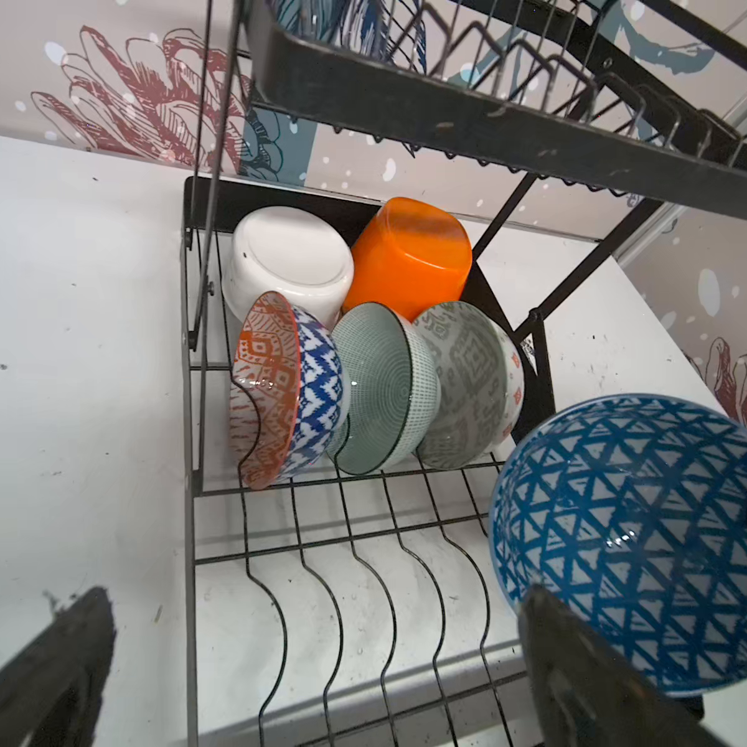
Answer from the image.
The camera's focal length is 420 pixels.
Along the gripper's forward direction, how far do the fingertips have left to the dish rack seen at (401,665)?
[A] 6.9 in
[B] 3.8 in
[B]

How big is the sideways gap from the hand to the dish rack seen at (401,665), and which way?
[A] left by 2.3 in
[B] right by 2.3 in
[B]

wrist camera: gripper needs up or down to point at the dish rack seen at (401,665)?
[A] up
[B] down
[B]

